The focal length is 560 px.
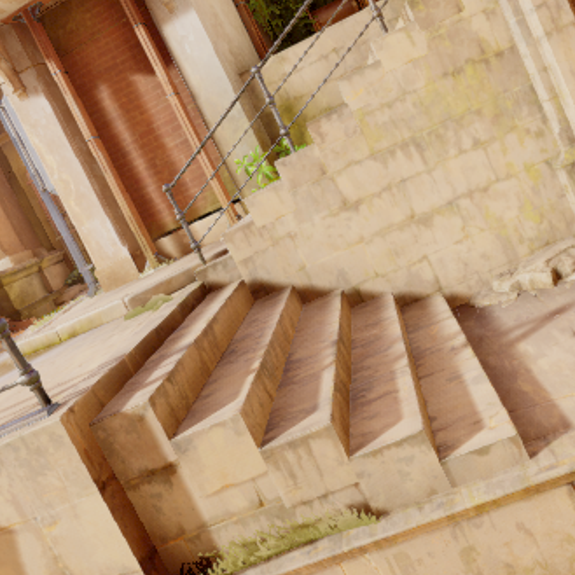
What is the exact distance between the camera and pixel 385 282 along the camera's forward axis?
604 cm

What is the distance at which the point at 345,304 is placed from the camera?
5.78 meters

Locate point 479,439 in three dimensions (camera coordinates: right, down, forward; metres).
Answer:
(1.12, 0.86, 3.35)

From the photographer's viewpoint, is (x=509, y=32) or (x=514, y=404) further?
(x=509, y=32)

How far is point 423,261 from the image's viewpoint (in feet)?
19.5

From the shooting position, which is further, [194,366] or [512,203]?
[512,203]

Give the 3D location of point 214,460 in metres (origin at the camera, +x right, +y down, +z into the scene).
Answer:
(-0.44, 1.01, 3.50)

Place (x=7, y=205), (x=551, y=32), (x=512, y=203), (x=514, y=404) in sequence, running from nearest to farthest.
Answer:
(x=514, y=404), (x=551, y=32), (x=512, y=203), (x=7, y=205)

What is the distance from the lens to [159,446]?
3.52 metres

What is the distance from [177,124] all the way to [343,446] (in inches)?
256

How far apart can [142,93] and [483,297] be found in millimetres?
5946

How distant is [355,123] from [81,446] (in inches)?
154

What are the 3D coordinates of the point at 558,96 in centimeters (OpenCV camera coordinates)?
(264, -187, 522)

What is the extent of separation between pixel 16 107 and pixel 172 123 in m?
2.44

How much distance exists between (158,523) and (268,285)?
9.82 ft

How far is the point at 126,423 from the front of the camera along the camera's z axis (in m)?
3.51

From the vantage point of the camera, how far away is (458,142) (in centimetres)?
555

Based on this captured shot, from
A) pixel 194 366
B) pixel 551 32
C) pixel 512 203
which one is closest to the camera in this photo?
pixel 194 366

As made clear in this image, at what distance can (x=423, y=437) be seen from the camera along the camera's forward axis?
330 centimetres

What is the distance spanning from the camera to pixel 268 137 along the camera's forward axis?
319 inches

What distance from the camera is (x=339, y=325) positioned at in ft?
16.3

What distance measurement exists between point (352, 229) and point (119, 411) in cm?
327

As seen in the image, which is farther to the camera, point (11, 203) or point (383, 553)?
point (11, 203)
